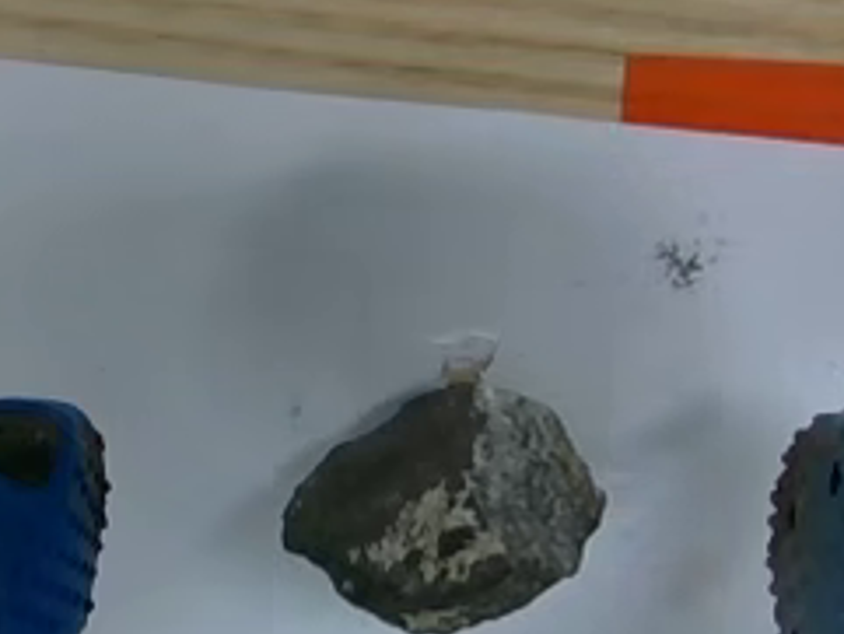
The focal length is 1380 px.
1. what depth is the dark grey mineral at column 439, row 520 at
In meters, please. Round it.
0.12
2. Is the width of the dark grey mineral at column 439, row 520 above 0.038 m? Reply YES or NO.
NO.
